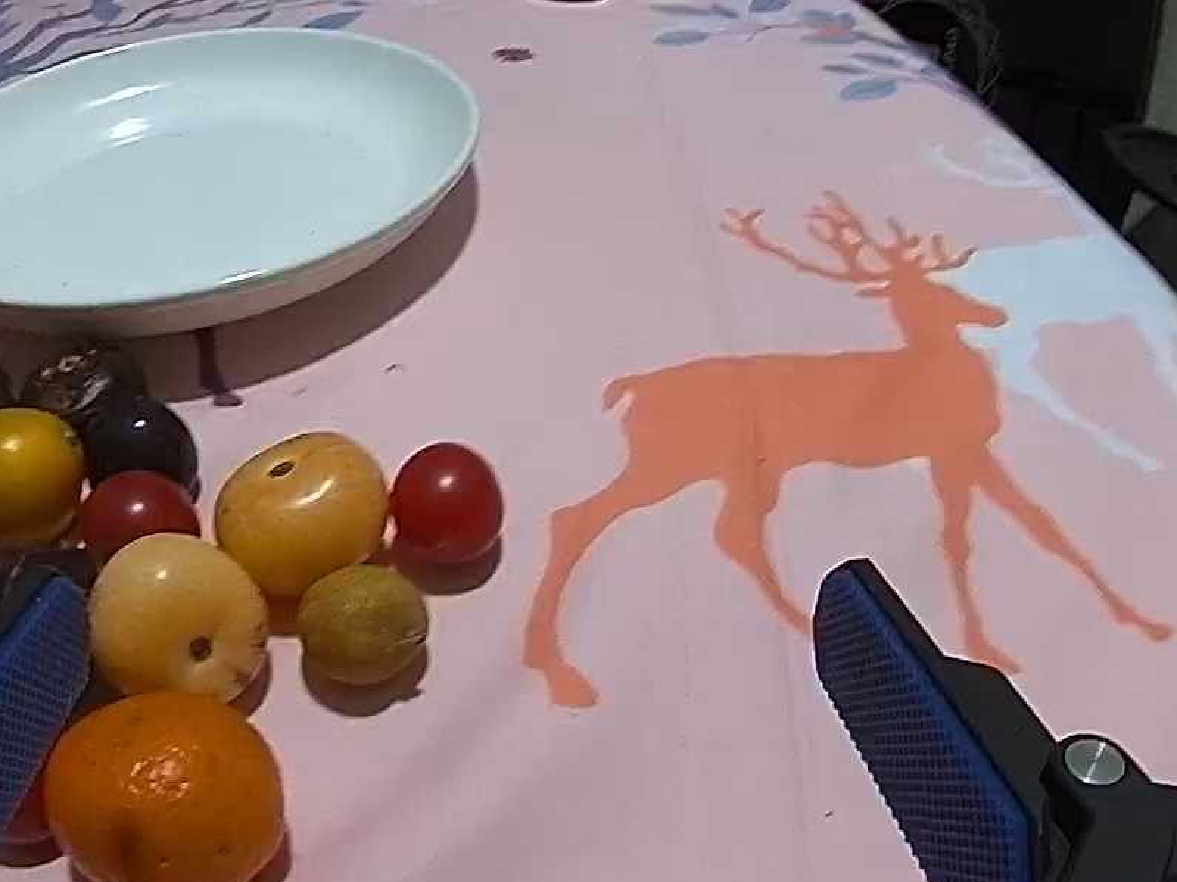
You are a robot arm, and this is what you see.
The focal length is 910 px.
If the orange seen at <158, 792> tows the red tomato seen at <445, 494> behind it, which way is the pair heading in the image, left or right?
Left.
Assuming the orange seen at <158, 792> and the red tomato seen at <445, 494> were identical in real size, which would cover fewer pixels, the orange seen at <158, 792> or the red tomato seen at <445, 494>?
The red tomato.
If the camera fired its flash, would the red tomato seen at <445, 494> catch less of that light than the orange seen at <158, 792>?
Yes.
